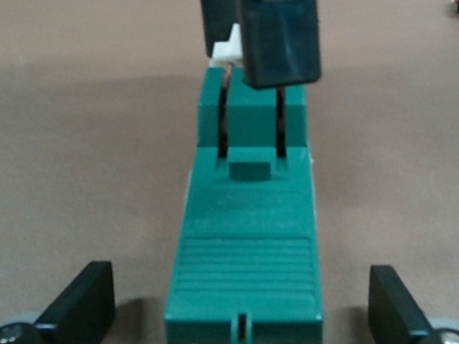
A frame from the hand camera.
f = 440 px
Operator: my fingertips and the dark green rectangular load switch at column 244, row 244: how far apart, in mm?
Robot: Distance is 41 mm.
